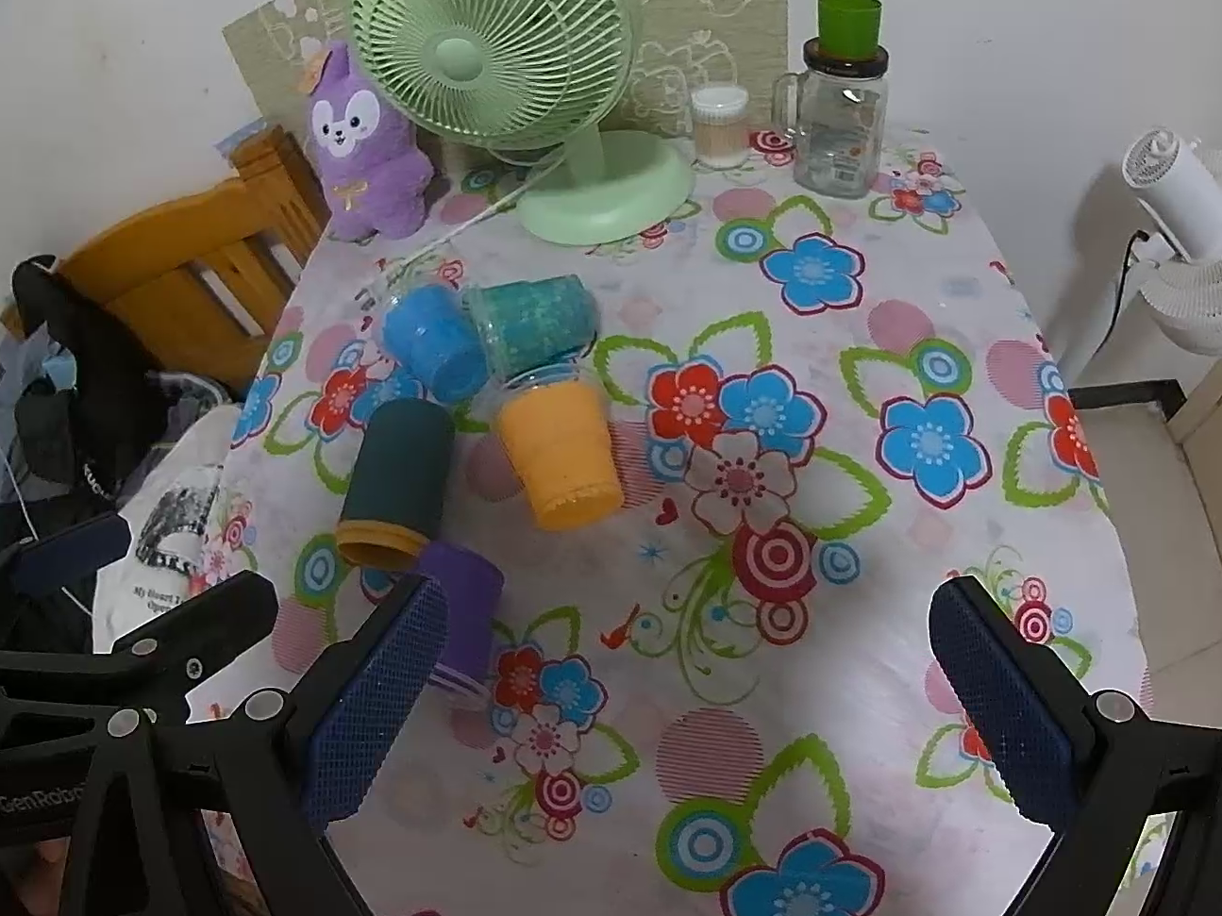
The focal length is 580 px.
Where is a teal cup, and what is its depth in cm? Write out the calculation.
Position in the image: (531, 325)
Opposite edges: (520, 281), (551, 362)
Size in the image = sqrt((551 - 520)^2 + (362 - 281)^2) = 87 px
Real size ≈ 6.1 cm
Distance = focal length * real size / size in the image = 580 * 6.1 / 87 = 40.7 cm
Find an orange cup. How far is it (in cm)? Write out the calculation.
Position in the image: (552, 419)
Opposite edges: (514, 468), (606, 427)
Size in the image = sqrt((606 - 514)^2 + (468 - 427)^2) = 101 px
Real size ≈ 6.0 cm
Distance = focal length * real size / size in the image = 580 * 6.0 / 101 = 34.5 cm
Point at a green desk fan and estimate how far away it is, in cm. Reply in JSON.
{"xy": [494, 10], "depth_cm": 27.2}
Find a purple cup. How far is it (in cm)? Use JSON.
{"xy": [468, 580], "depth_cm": 28.8}
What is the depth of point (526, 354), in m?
0.39
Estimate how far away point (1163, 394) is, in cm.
110.6
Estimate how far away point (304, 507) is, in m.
0.38
